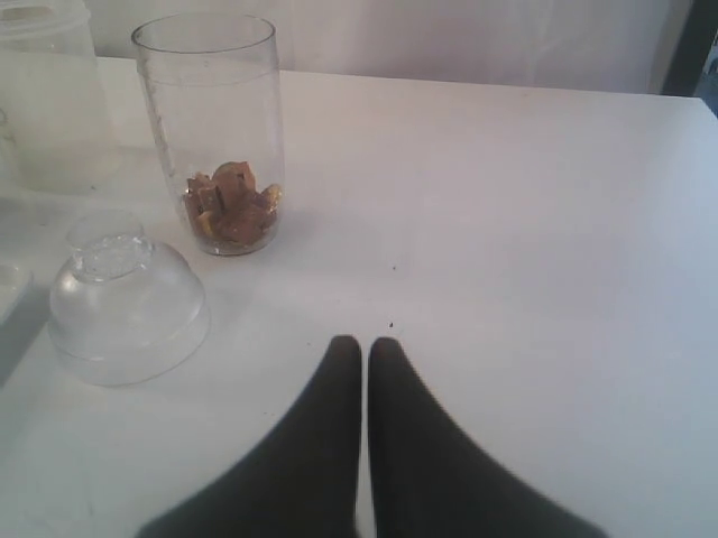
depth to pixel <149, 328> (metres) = 0.31
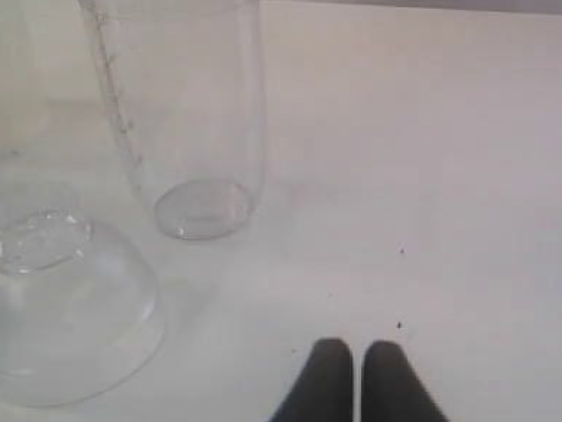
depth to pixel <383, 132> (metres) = 0.51
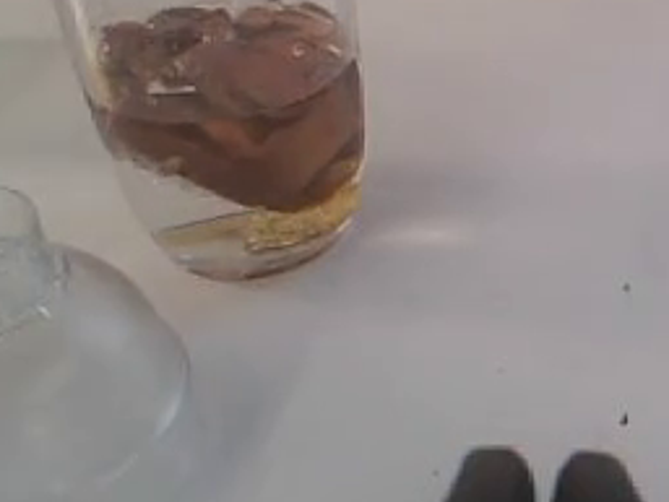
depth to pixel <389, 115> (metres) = 0.49
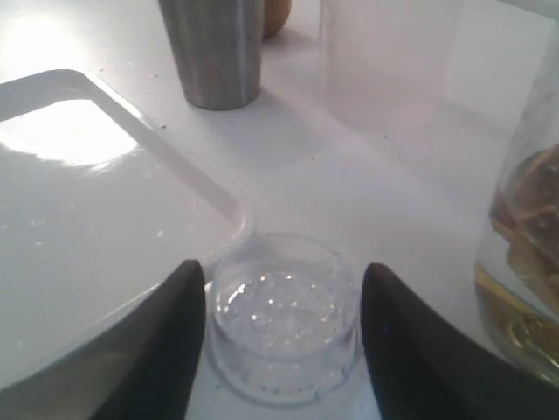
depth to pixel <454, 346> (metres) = 0.08
